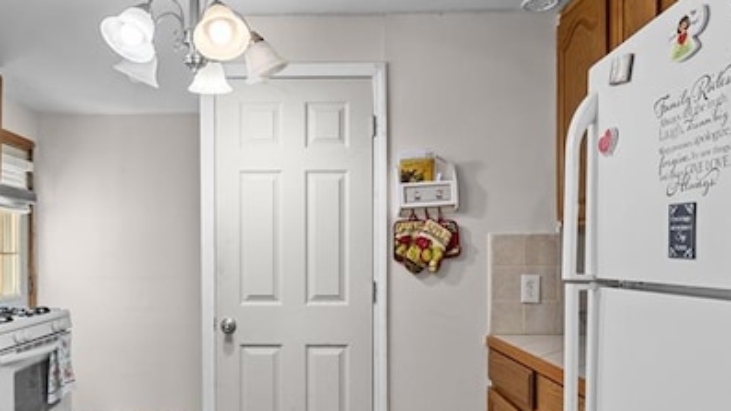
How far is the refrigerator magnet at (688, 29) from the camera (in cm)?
97.3
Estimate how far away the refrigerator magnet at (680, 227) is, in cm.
97.3
